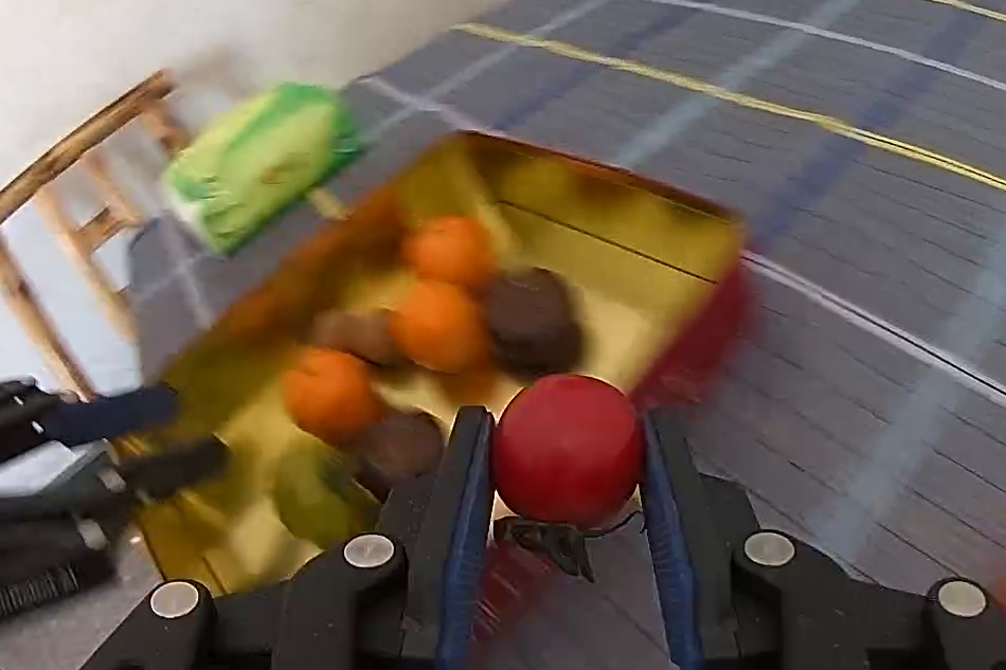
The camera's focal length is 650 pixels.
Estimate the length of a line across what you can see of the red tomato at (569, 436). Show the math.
Real size ≈ 2.7 cm
Edge pixels: (555, 523), (580, 374)
Size in the image = √((580 - 555)² + (523 - 374)²) = 151 px
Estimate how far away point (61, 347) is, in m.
0.709
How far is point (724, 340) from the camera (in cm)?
23.5
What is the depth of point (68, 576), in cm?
12.4
